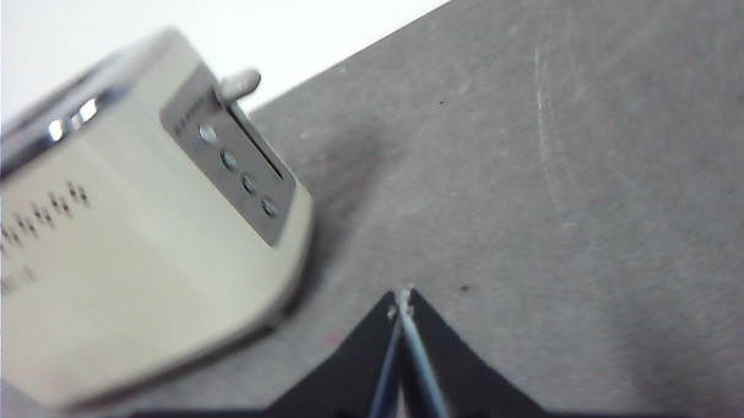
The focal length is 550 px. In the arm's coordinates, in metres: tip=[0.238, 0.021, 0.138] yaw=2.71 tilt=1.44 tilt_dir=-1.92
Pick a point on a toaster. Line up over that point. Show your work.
Toaster: pixel (159, 224)
Spot straight below the gripper: below the image
Gap right in the image: about -0.165 m
Gap up in the image: about 0.177 m
Image right, in the arm's axes = (cos(yaw), sin(yaw)) = (cos(2.71), sin(2.71)) = (-0.908, 0.418)
Image up, in the arm's axes = (-sin(yaw), cos(yaw)) = (-0.418, -0.908)
Move = gap right * image right + gap up * image up = -0.165 * (-0.908, 0.418) + 0.177 * (-0.418, -0.908) = (0.076, -0.230) m
Target = tip + move = (0.238, 0.021) + (0.076, -0.230) = (0.314, -0.209) m
Length of the move = sqrt(0.076^2 + (-0.230)^2) = 0.242 m
Already lined up (within 0.02 m)? 0.242 >= 0.02, so no
